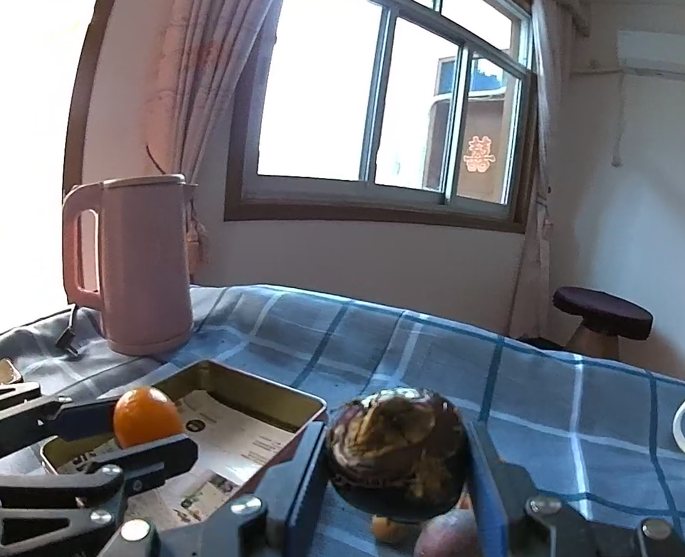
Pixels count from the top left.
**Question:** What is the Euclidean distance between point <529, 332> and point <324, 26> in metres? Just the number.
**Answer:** 2.21

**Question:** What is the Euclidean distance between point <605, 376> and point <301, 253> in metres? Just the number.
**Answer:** 1.20

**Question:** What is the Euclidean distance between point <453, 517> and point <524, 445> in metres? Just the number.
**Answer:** 0.18

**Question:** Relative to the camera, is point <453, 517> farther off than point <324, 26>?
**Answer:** No.

